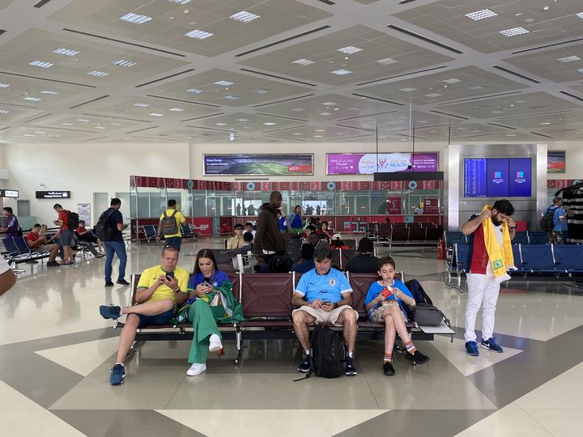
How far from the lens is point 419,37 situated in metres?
10.5

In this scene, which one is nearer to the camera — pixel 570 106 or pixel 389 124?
pixel 570 106

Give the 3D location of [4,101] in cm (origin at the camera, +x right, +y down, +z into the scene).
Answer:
(-967, -394, 1669)

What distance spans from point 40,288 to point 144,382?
21.0ft

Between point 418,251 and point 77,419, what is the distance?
15290 mm

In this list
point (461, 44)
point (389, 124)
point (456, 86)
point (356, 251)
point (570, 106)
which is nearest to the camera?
point (356, 251)

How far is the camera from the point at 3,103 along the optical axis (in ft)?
56.1

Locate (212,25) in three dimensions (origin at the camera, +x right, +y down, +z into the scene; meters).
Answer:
(-1.55, -3.79, 9.71)

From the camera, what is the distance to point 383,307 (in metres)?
4.76

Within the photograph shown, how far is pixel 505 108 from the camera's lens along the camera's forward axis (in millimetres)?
18625

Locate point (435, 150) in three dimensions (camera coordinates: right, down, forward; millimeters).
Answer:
(8548, -4021, 29453)

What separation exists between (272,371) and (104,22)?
775 centimetres

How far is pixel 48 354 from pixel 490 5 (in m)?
8.54

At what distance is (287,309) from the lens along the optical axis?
17.2ft

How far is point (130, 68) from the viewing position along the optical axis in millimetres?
12711

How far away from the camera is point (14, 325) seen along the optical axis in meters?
6.46

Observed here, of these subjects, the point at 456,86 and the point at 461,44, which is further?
the point at 456,86

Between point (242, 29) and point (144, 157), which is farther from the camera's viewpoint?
point (144, 157)

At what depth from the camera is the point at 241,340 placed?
4.91 metres

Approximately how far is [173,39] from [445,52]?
616cm

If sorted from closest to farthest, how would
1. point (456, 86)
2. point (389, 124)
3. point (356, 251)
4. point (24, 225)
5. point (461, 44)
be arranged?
point (356, 251) < point (461, 44) < point (456, 86) < point (389, 124) < point (24, 225)

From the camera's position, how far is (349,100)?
17.0 metres

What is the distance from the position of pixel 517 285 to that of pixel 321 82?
802 cm
